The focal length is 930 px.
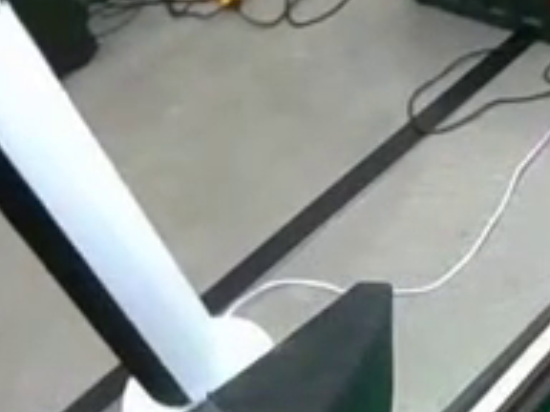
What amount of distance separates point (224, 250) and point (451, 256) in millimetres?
515

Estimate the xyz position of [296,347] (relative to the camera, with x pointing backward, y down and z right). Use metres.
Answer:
(-0.087, 0.013, 0.002)

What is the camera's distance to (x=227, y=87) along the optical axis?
2.499m

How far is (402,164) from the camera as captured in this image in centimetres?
205.0

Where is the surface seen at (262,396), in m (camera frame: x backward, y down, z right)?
(-0.078, 0.015, -0.001)

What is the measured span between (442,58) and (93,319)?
111.7 cm

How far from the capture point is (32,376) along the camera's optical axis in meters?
2.029

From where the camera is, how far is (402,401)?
5.382 ft

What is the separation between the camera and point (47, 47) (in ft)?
8.925

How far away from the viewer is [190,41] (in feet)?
8.906

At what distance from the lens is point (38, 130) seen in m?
1.328

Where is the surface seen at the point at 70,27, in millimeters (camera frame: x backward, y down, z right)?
(-2732, -508, -562)

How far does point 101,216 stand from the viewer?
1.448m

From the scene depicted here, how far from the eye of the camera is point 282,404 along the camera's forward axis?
0.247ft
